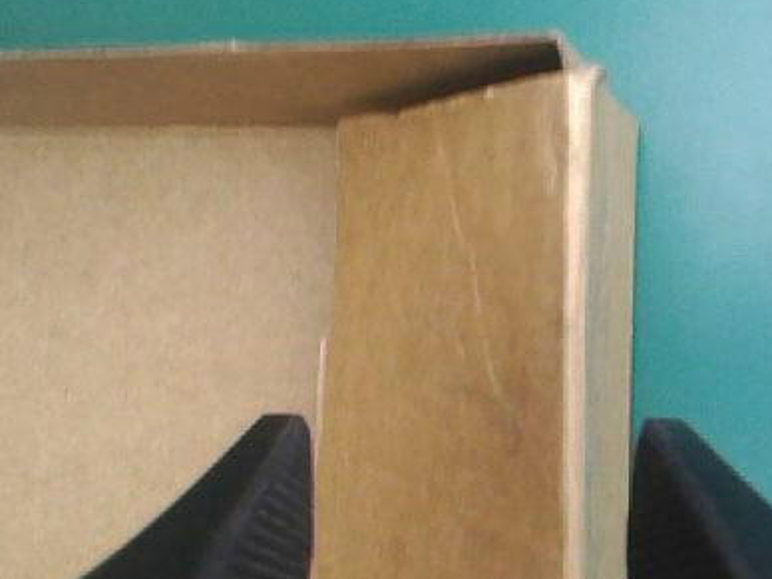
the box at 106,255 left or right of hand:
Left
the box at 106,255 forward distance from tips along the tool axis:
19.4 centimetres
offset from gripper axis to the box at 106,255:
Left 11.7 centimetres; down 4.8 centimetres
